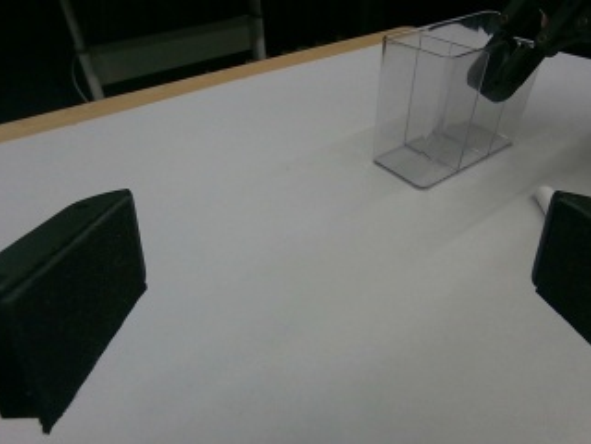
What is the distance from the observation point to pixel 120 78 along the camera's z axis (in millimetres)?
1680

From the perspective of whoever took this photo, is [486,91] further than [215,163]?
No

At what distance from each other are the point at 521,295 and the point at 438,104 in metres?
0.14

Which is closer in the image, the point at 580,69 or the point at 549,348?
the point at 549,348

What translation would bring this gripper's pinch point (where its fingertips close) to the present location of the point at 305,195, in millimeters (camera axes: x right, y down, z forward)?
(0, -17, 213)

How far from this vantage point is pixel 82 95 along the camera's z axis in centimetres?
166.8

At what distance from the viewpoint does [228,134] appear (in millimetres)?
406

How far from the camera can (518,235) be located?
0.27m

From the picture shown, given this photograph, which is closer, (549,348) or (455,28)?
(549,348)

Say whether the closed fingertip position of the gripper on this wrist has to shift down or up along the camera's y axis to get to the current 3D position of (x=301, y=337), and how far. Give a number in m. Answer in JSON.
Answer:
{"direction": "down", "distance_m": 0.067}

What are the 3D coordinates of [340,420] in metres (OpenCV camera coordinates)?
(0.021, 0.091, 0.182)

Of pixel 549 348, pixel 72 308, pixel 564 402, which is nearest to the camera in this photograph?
pixel 72 308

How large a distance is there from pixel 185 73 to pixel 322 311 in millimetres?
1914

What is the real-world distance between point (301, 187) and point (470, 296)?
0.15 metres

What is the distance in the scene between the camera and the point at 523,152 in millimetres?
352

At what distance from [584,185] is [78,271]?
1.193 ft

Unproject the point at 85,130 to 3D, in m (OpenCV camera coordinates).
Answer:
(-0.219, -0.096, 0.425)

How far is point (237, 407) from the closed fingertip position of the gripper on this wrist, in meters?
0.13

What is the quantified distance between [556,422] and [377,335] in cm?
8.8

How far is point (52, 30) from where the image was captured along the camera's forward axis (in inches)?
59.97

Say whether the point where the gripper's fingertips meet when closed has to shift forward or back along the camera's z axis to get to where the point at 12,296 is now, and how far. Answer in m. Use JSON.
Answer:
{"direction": "back", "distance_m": 0.054}

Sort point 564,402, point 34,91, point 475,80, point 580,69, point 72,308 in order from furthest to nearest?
point 34,91 > point 580,69 > point 475,80 > point 564,402 > point 72,308

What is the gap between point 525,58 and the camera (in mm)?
268

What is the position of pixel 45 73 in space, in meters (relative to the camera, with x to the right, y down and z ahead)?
(-0.984, -0.586, 1.602)

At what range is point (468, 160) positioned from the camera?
13.06 inches

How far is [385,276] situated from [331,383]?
0.260ft

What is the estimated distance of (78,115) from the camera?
0.49 m
